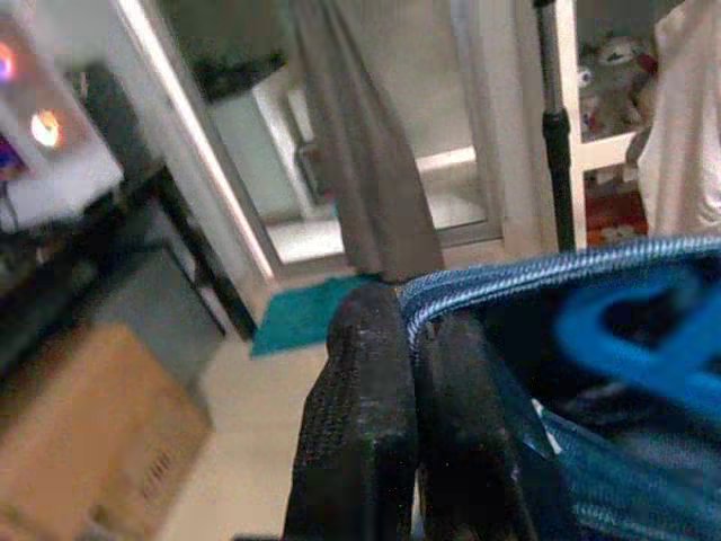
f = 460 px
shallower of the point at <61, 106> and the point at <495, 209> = The point at <61, 106>.
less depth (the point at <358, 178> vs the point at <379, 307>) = The point at <379, 307>.
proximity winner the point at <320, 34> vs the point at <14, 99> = The point at <14, 99>.
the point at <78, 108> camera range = 1.031 m.
